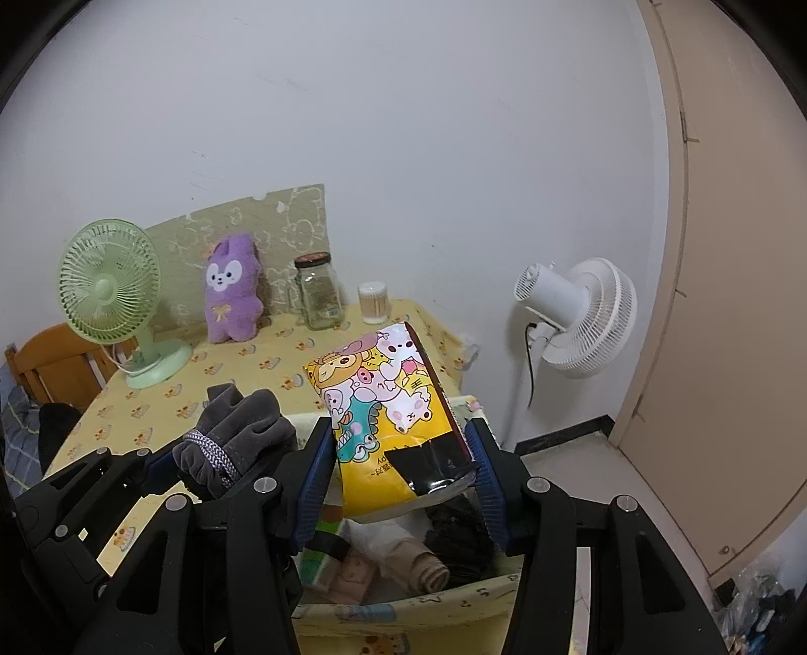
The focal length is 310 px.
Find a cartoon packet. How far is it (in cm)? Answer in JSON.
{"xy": [388, 403], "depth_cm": 11.0}
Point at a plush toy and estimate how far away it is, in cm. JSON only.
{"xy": [232, 291], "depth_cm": 54.3}
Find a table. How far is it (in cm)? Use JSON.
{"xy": [167, 403], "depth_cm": 40.2}
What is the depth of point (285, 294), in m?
0.670
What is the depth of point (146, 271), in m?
0.376
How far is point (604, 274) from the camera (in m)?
0.557
